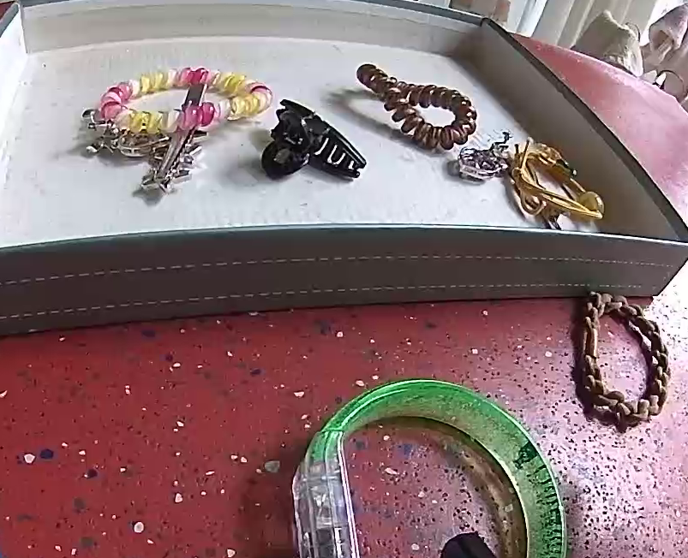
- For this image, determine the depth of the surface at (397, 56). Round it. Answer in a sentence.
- It's roughly 0.31 meters from the lens.
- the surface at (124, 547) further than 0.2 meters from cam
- Nope
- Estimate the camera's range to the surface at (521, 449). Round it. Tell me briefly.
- 0.14 meters or so.
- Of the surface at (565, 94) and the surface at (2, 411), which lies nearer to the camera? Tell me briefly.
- The surface at (2, 411), by the look of it.
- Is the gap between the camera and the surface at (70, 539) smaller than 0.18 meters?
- Yep
